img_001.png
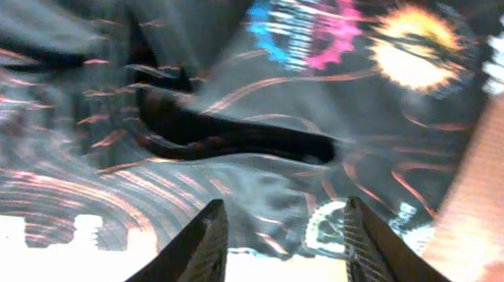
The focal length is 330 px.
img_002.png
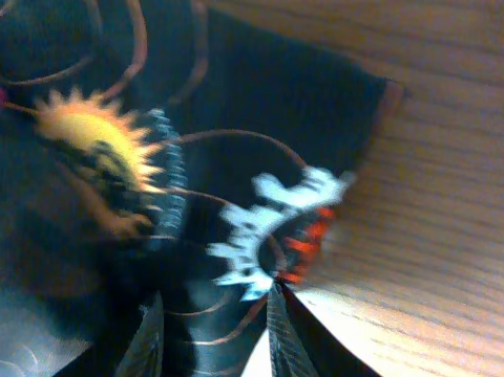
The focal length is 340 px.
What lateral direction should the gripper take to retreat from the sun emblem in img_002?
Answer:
Right.
